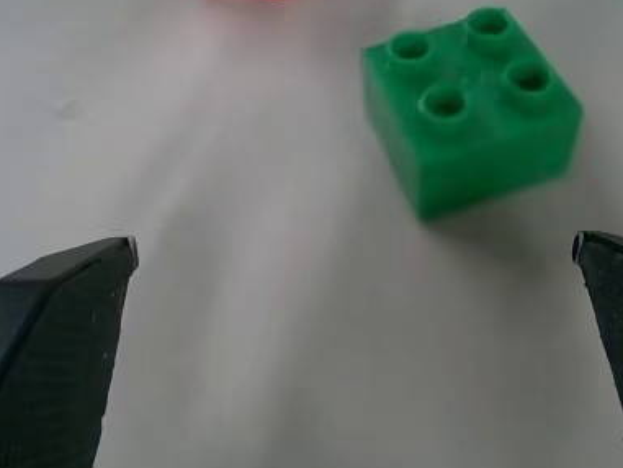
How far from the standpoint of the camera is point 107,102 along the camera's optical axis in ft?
0.543

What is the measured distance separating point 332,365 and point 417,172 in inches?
1.54

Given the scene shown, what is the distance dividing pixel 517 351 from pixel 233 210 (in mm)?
65

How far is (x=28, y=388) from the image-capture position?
0.218 ft

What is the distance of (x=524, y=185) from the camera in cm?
13.3

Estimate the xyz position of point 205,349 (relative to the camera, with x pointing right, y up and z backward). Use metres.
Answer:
(-0.020, -0.022, -0.124)

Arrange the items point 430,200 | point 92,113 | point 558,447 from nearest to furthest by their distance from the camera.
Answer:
point 558,447, point 430,200, point 92,113

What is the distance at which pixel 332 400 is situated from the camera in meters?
0.116

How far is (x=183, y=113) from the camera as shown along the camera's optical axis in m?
0.160

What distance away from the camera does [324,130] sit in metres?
0.151

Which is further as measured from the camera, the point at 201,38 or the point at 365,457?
the point at 201,38

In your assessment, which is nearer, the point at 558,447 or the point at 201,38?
the point at 558,447

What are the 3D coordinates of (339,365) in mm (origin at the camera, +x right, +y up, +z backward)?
(5, -24, -119)

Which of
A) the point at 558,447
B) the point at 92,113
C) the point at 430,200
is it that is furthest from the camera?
the point at 92,113

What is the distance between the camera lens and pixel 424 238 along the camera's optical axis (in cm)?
13.2

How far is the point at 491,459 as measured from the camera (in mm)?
105

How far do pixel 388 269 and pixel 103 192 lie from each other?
0.068m

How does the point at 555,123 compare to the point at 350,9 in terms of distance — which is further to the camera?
the point at 350,9

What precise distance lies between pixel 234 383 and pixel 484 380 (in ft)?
0.146

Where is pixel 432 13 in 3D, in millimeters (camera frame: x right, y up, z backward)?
(32, 58, -167)

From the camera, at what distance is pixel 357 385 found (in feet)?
0.382

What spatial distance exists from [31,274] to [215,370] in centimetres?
5.0

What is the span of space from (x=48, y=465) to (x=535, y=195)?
103 mm
